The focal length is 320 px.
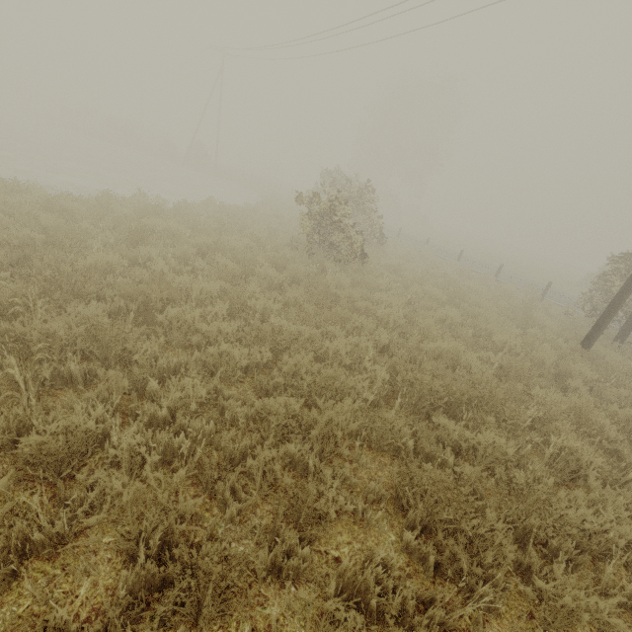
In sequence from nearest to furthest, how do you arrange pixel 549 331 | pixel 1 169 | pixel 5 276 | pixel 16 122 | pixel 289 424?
pixel 289 424, pixel 5 276, pixel 549 331, pixel 1 169, pixel 16 122

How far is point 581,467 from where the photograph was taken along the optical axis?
14.4 ft

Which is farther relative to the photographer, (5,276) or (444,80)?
(444,80)

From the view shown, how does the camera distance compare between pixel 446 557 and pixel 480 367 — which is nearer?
pixel 446 557

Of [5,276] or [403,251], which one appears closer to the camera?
[5,276]

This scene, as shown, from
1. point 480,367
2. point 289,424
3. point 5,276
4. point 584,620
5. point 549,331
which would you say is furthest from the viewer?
point 549,331

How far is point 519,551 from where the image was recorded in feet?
9.95

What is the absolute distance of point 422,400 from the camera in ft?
15.8

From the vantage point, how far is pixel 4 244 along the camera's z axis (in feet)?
18.6

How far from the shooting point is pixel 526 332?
33.1 feet

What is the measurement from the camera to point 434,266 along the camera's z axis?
1533cm

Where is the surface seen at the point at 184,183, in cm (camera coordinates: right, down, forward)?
(-1038, -1046, 2489)

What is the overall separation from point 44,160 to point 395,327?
22133mm

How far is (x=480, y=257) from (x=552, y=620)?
32160mm

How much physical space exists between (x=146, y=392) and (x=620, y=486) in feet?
22.0

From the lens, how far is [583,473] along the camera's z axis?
13.5ft

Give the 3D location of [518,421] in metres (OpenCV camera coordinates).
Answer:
(2.98, 1.54, 4.63)

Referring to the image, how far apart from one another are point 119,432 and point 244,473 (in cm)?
125

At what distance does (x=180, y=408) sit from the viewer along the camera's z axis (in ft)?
11.0

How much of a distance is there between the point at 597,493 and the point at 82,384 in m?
6.16

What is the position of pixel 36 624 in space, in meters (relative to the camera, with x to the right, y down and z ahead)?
(-1.73, 1.91, 1.95)

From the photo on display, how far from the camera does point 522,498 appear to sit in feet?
11.2
